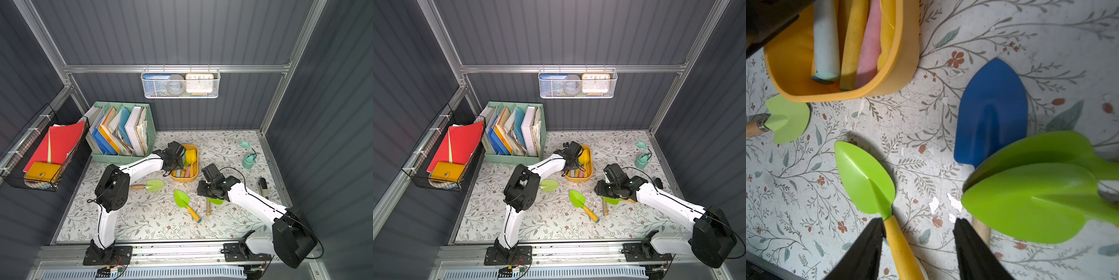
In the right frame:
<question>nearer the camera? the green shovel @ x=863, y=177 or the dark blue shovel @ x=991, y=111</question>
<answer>The dark blue shovel.</answer>
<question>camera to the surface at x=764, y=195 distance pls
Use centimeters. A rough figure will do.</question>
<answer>29 cm.</answer>
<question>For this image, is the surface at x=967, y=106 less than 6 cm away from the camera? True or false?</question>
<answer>False.</answer>
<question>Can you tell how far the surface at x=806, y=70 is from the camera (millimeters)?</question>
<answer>184 mm.</answer>
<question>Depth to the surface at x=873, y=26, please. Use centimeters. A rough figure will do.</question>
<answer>16 cm.</answer>
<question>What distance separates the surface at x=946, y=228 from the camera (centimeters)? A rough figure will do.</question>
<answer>18 cm.</answer>
